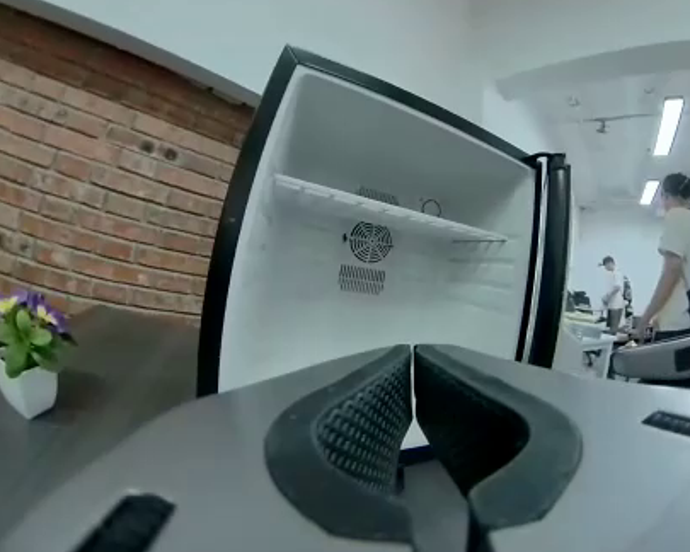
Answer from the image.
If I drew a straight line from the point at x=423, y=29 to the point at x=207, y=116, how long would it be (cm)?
Best guess: 108.9 cm.
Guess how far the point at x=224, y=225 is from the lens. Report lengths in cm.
Somewhere near 23.1 cm.
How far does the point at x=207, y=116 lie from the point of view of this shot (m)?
Estimated at 0.675 m.
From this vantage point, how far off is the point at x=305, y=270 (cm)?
45.8 cm or so.
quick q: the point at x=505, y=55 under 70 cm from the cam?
Nope.
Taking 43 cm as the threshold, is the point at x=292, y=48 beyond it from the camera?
Nope.
